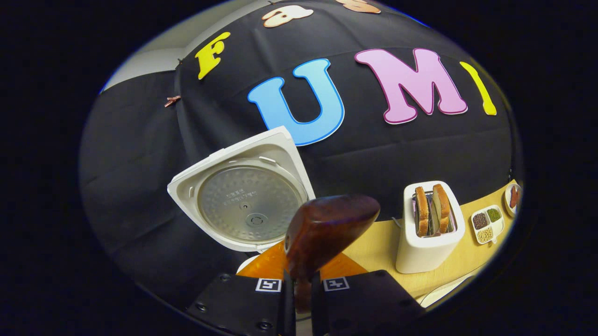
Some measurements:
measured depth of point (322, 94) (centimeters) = 40.3
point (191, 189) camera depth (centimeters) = 18.4
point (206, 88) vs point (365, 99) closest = point (365, 99)
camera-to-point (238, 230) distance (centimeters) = 25.1
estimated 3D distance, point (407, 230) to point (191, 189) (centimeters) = 38.4
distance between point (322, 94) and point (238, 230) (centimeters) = 46.7
